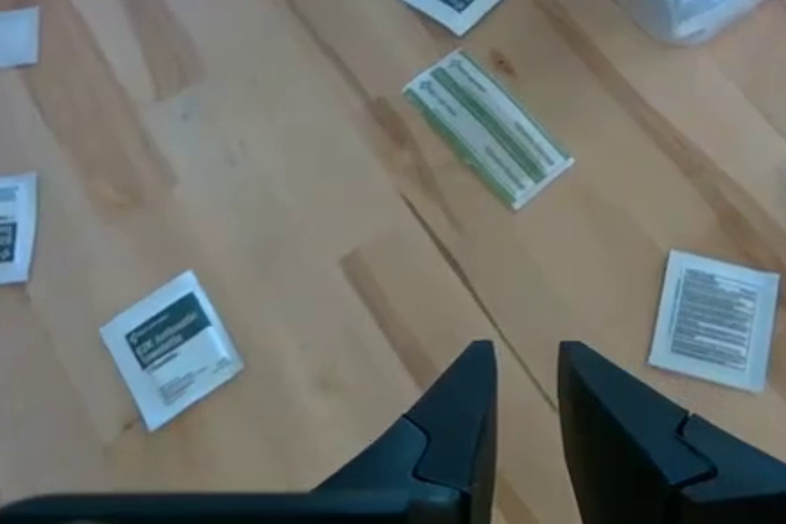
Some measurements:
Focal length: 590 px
- Could you tell me the width of the small printed packet at pixel (169, 345) in centimeters? No need to be exact. Don't use digits.
- five centimetres
- Could you estimate how far the greenish strip at pixel (433, 117) is from the camera in centimeters? No need to be exact. Don't use digits.
- thirty centimetres
- Say the depth of the small printed packet at pixel (169, 345). Use centimeters. No need to be exact. Don't use digits.
- twenty-seven centimetres
